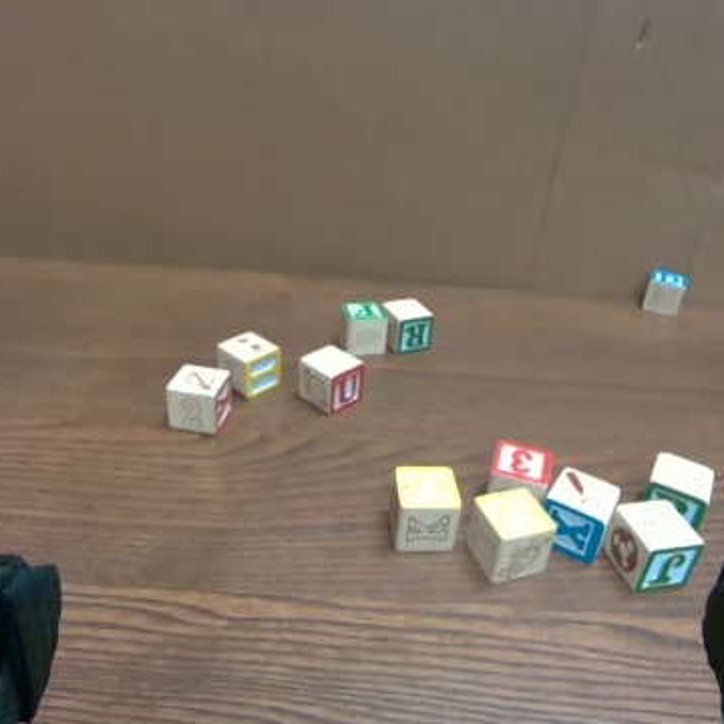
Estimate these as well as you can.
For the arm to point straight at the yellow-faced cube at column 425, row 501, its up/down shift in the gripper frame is 5.0in down.
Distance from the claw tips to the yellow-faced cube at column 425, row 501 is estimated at 8.9in.
